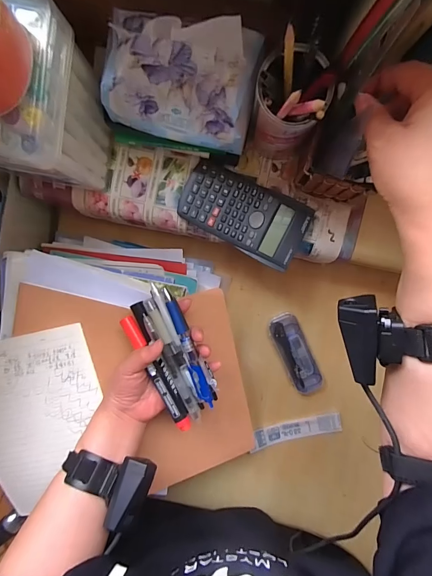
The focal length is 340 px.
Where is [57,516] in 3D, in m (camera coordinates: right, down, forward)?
(-0.160, 0.232, 0.338)

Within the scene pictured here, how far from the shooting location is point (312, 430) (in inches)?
21.13

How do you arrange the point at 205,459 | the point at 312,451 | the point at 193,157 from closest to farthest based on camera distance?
the point at 193,157, the point at 205,459, the point at 312,451

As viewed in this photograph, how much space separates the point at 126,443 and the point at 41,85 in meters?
0.353

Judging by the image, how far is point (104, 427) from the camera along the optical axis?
0.386 metres

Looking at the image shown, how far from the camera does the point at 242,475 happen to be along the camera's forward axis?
0.550m

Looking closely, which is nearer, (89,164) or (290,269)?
(89,164)

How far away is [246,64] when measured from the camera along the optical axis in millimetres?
300

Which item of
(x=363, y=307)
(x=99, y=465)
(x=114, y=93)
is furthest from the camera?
(x=99, y=465)

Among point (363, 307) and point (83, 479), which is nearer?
point (363, 307)

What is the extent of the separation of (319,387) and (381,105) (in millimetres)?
393

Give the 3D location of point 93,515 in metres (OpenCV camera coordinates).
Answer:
(-0.127, 0.238, 0.346)

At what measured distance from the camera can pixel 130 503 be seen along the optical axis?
0.343 meters

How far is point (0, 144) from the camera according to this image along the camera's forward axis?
0.274 meters

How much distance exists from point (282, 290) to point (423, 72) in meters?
0.323

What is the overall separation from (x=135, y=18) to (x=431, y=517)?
44.6 centimetres

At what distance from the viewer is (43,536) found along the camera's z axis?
0.328 m

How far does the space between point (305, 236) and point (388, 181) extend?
0.179 m

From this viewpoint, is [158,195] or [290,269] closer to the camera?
[158,195]

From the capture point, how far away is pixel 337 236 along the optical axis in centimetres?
41.6

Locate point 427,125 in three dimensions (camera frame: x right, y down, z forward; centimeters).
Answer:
(13.5, -10.3, 21.7)

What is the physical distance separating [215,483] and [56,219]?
0.490 meters

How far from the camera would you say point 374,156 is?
24.5cm
